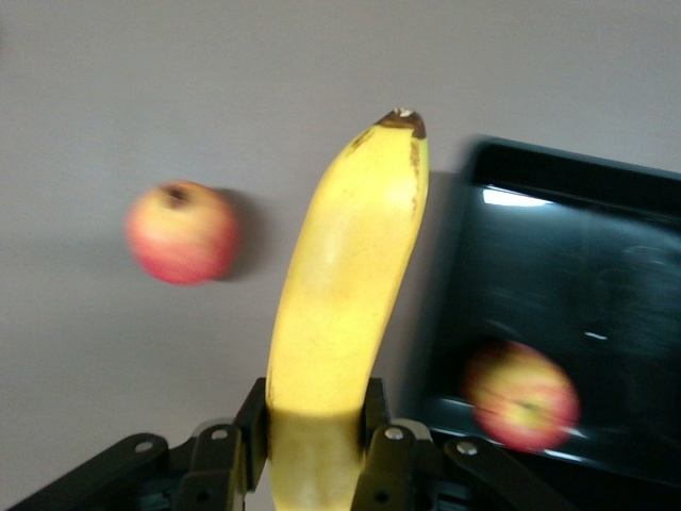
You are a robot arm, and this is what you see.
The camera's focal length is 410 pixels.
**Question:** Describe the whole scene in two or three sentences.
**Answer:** A black gripper holds a yellow banana upright above a plain grey surface. A red and yellow apple sits on the surface to the left, and another is in a shiny black tray on the right.

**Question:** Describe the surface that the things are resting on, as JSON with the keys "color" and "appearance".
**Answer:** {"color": "grey", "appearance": "plain and smooth"}

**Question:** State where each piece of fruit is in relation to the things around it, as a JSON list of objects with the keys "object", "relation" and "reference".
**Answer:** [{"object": "banana", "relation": "between", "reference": "gripper fingers"}, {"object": "left apple", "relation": "on", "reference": "grey surface"}, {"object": "right apple", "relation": "in", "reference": "black tray"}]

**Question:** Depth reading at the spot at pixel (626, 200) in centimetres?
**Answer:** about 30.2 cm

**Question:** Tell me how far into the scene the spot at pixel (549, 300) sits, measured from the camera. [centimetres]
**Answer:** about 33.7 cm

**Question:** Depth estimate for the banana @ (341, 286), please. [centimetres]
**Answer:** about 12.2 cm

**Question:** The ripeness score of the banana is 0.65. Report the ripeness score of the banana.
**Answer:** 0.65

